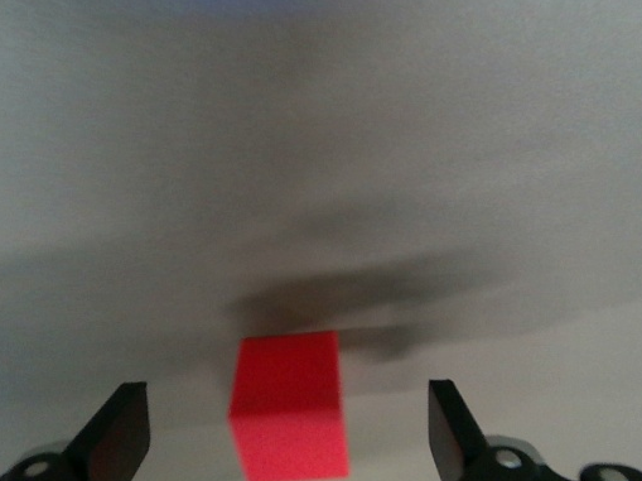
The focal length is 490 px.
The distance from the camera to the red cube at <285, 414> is 6 inches.
